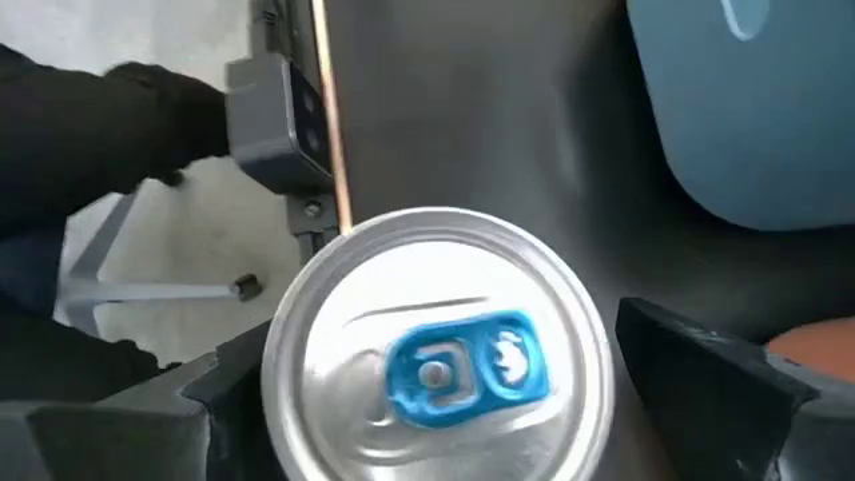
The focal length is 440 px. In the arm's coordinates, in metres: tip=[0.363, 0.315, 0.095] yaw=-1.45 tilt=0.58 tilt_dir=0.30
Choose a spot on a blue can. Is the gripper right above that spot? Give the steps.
Blue can: pixel (438, 358)
Where the gripper would land: (474, 317)
Error right in the picture ≈ -0.005 m
Error up in the picture ≈ -0.008 m
Picture right, in the arm's axes = (cos(yaw), sin(yaw)) = (cos(-1.45), sin(-1.45)) = (0.121, -0.993)
Picture up, in the arm's axes = (-sin(yaw), cos(yaw)) = (0.993, 0.121)
Move = error right * picture right + error up * picture up = -0.005 * (0.121, -0.993) + (-0.008) * (0.993, 0.121) = (-0.009, 0.004) m
New position = tip + move = (0.363, 0.315) + (-0.009, 0.004) = (0.354, 0.319) m
Length of the move = sqrt((-0.009)^2 + 0.004^2) = 0.010 m
Lined up (within 0.02 m)? 0.010 < 0.02, so yes
